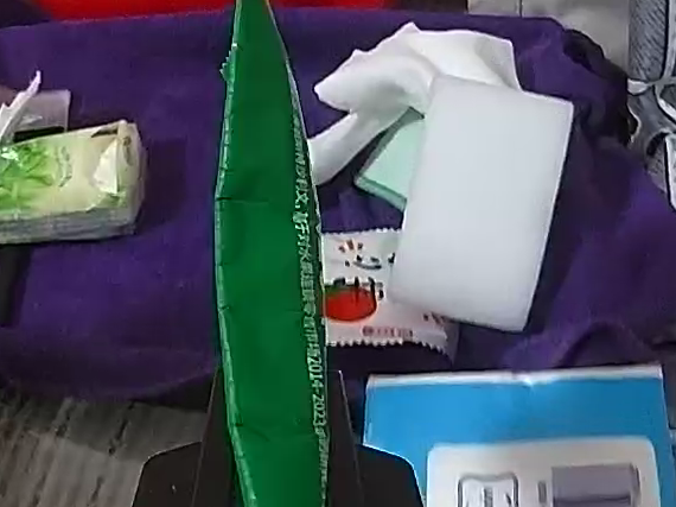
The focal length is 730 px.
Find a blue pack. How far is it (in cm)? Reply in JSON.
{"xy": [555, 466], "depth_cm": 17.5}
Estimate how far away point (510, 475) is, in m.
0.176
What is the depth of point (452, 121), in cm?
23.7
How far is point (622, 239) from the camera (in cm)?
24.7
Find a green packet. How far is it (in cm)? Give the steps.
Pixel: (272, 331)
Opposite edges: (224, 385), (327, 379)
Apparent size = √((327 − 224)² + (385 − 379)²) = 103 px
Real size ≈ 1.2 cm
Distance from the camera = focal length × real size ÷ apparent size = 730 × 1.2 ÷ 103 = 8.5 cm
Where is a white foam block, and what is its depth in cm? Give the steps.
Pixel: (489, 165)
Opposite edges: (454, 317), (507, 90)
Apparent size = √((507 − 454)² + (317 − 90)²) = 233 px
Real size ≈ 7.9 cm
Distance from the camera = focal length × real size ÷ apparent size = 730 × 7.9 ÷ 233 = 24.8 cm
